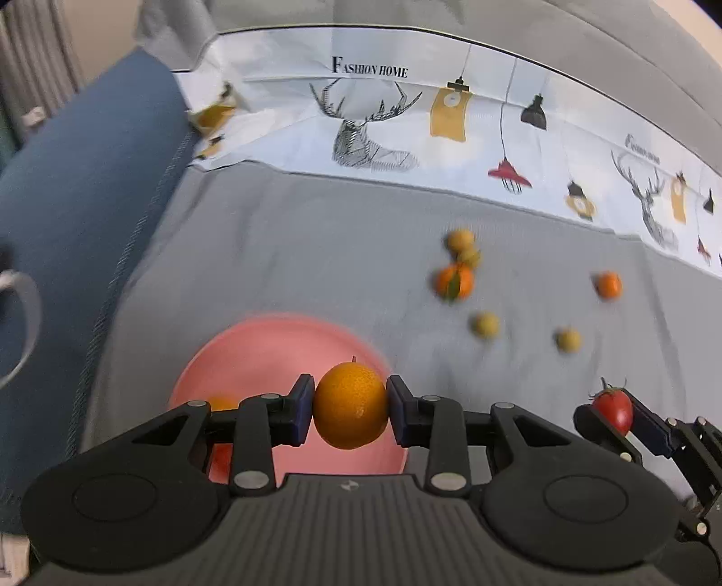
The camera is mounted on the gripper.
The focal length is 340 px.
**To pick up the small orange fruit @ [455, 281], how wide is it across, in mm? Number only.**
42

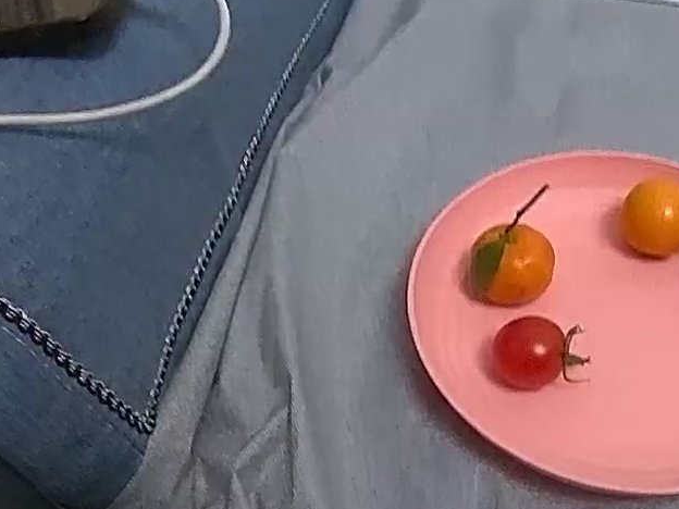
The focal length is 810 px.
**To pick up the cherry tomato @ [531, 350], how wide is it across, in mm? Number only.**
34

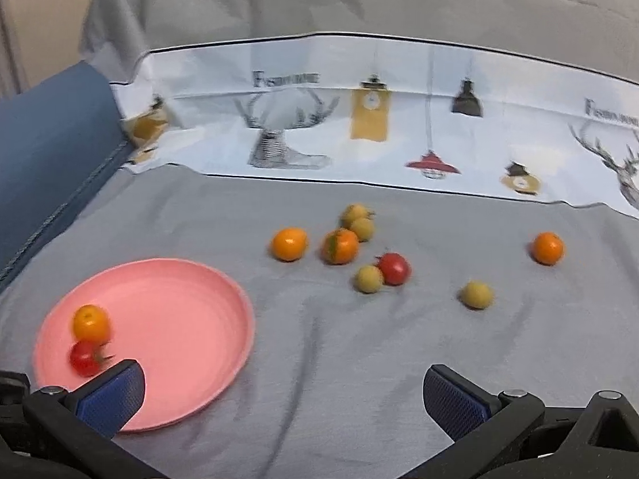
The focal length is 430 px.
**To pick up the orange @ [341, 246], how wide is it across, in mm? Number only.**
39

